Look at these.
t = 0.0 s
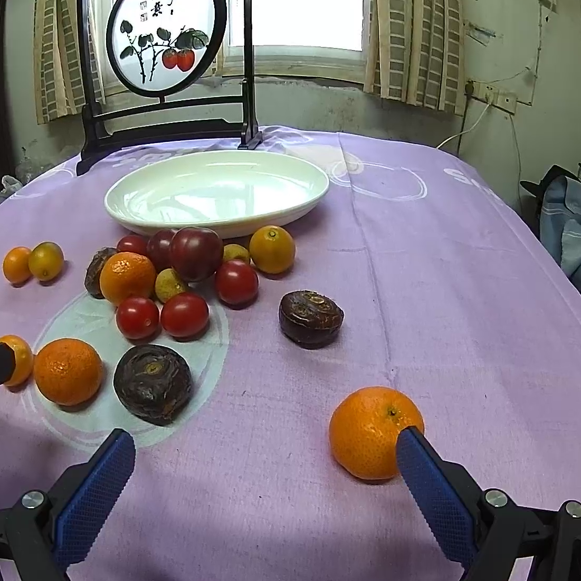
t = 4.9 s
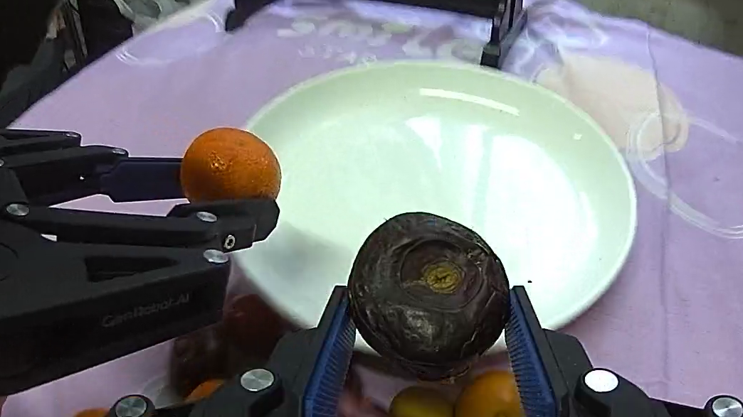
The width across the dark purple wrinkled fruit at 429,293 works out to 4.4 cm.
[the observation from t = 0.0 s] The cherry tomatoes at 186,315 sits 20.1 cm from the camera.
